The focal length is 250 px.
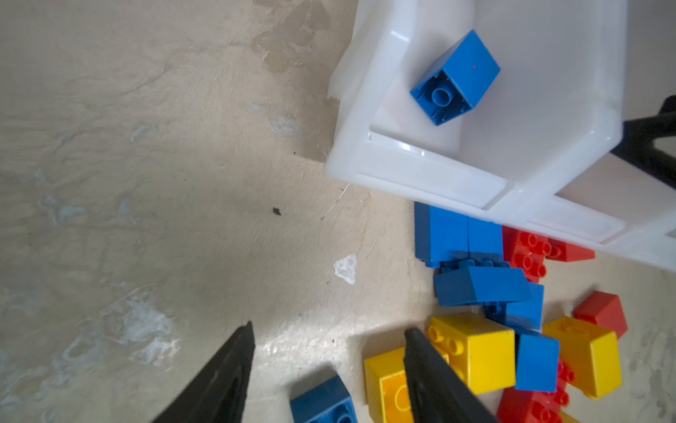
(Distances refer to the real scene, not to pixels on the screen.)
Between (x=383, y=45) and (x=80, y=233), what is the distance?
6.10 inches

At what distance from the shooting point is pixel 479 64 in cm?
15.6

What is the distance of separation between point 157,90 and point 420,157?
142 mm

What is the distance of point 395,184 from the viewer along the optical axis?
13.6cm

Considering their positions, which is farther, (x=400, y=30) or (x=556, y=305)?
(x=556, y=305)

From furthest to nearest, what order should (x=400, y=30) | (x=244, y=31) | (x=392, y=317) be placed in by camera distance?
1. (x=392, y=317)
2. (x=244, y=31)
3. (x=400, y=30)

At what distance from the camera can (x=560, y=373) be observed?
190mm

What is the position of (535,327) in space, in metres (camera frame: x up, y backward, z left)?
(-0.081, -0.192, -0.149)

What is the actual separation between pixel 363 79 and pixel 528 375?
0.651 ft

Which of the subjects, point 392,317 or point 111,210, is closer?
point 111,210

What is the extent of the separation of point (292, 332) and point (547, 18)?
0.742ft

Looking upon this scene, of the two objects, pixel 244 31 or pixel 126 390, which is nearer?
pixel 126 390

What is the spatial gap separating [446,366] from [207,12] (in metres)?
0.192

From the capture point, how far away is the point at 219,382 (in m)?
0.069

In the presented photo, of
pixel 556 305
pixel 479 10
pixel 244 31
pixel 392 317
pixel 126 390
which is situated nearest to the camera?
pixel 126 390

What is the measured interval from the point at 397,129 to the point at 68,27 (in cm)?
18.5

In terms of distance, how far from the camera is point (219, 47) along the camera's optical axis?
13.6 centimetres

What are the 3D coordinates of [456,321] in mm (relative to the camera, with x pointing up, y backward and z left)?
(-70, -173, -81)

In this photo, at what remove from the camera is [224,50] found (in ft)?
0.449

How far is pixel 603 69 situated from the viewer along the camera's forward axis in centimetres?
12.3

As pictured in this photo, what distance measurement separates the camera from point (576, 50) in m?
0.128

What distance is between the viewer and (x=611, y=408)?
24.3cm

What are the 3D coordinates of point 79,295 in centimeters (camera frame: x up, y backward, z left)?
(-3.7, -11.2, 12.0)
